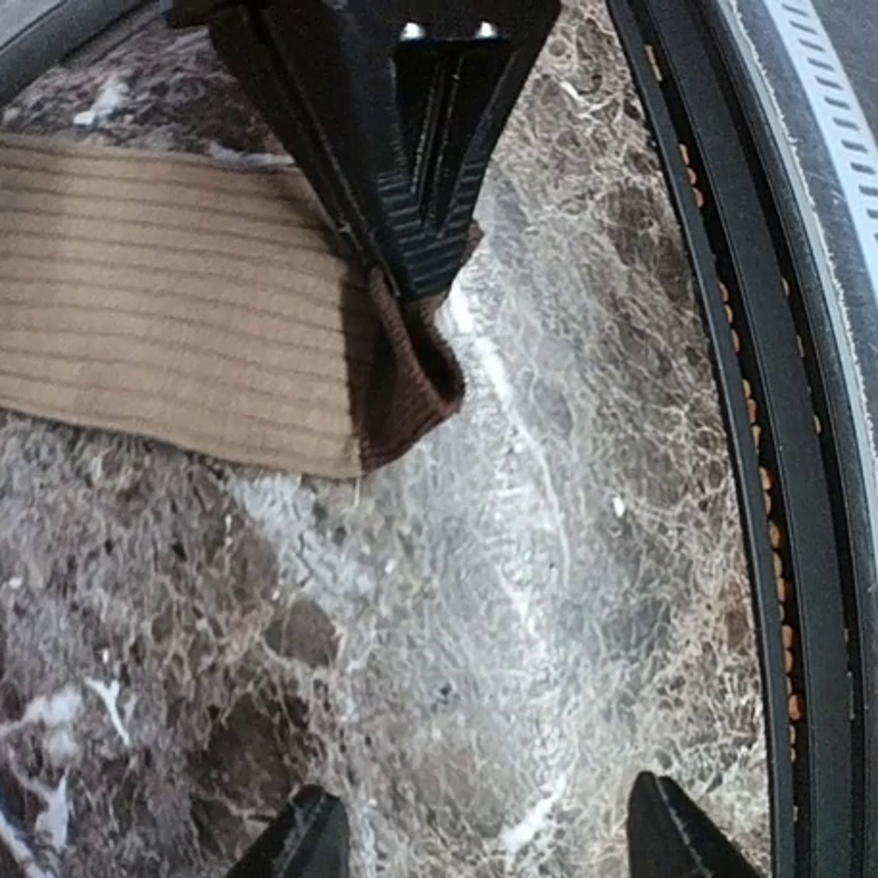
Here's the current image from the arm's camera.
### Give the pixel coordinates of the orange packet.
No orange packet in this image.

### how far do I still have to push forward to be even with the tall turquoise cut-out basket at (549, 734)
Not visible.

### Locate the sock with one point.
(125, 298)

